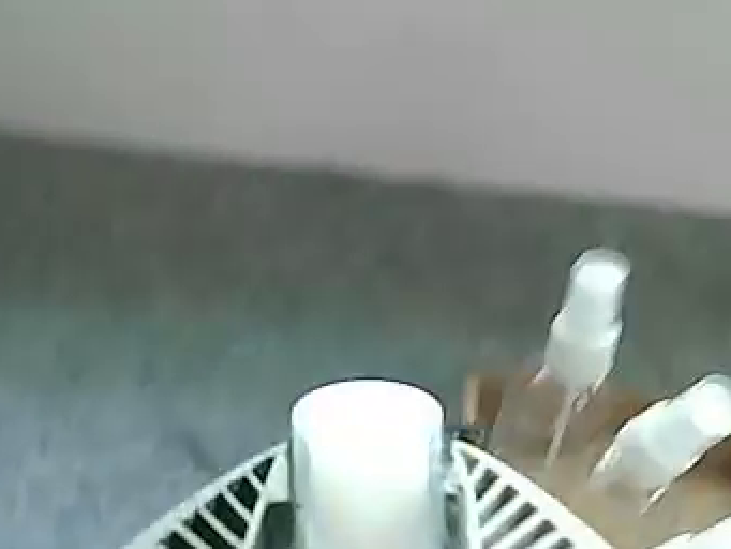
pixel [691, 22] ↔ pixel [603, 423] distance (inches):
7.9
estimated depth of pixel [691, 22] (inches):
18.7
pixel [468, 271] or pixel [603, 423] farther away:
pixel [468, 271]
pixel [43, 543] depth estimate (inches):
15.7
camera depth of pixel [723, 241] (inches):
21.4
